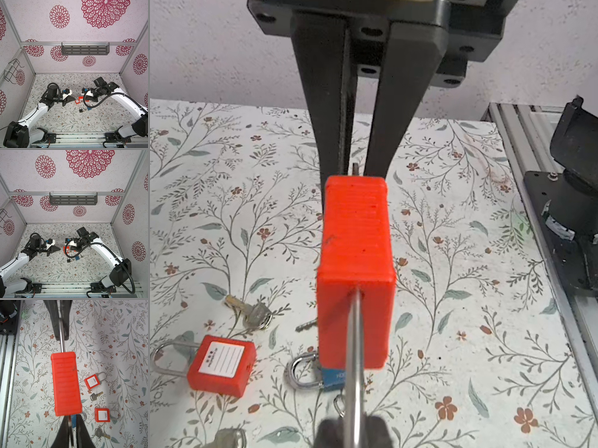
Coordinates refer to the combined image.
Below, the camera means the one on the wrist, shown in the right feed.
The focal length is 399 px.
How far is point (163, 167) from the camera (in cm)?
56.8
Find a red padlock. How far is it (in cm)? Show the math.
Pixel: (355, 260)
Opposite edges: (317, 271), (396, 275)
Span in pixels = √((396 − 317)² + (275 − 271)²) = 79 px
Actual span ≈ 2.1 cm
Depth = focal length × actual span / span in pixels = 399 × 2.1 / 79 = 10.6 cm
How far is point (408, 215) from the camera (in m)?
0.504
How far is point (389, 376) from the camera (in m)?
0.348
